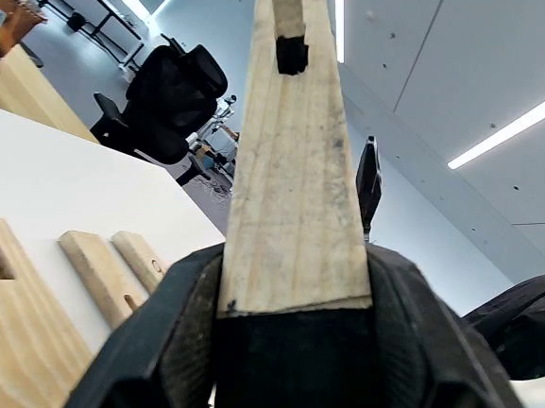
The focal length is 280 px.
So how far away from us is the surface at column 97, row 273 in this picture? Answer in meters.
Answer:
About 0.297 meters
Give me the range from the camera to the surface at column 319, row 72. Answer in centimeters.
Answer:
About 11.1 centimeters
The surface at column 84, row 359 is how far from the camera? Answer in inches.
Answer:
About 8.8 inches
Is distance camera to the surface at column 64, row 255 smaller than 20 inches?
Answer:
Yep
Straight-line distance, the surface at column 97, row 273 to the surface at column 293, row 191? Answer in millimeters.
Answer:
About 288 millimeters
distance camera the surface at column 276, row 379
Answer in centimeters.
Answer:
About 6.8 centimeters
